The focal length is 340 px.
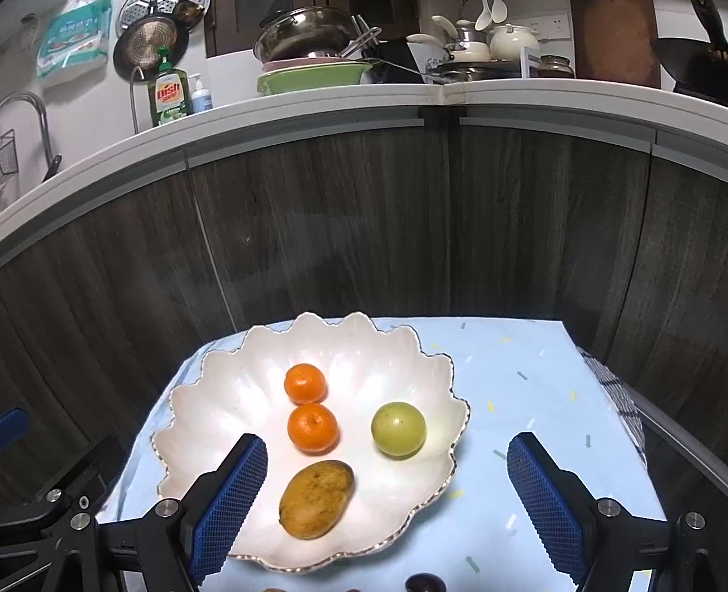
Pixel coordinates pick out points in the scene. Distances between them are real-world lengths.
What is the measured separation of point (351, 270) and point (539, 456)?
543 millimetres

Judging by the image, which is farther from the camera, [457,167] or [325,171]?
[457,167]

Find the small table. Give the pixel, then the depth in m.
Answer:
(526,381), 0.348 m

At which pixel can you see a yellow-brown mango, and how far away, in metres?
[316, 499], 0.222 metres

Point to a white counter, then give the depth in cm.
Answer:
(493, 92), 41.8 cm

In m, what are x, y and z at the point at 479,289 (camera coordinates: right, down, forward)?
(0.221, -0.017, 0.637)

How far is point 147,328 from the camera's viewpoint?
0.48 metres

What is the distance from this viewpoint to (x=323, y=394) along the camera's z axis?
352 mm

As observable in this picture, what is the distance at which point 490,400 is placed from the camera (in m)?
0.34

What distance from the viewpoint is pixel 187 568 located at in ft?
0.16

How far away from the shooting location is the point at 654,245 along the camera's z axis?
28.7 cm

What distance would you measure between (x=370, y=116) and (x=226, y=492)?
0.56 meters

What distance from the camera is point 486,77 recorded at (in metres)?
0.87

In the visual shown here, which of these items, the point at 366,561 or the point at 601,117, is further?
the point at 601,117

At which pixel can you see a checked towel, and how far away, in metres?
[618, 404], 0.291 metres

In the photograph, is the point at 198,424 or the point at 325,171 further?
the point at 325,171

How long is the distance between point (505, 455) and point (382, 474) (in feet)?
0.38

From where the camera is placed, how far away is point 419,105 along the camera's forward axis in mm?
520

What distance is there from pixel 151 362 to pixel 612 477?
0.66 metres

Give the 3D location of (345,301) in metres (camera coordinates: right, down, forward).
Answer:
(-0.035, 0.011, 0.634)

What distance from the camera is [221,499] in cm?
7.3

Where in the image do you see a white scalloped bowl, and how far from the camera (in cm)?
(215, 393), 33.8 cm

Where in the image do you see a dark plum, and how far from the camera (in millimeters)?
(425, 590), 164 millimeters
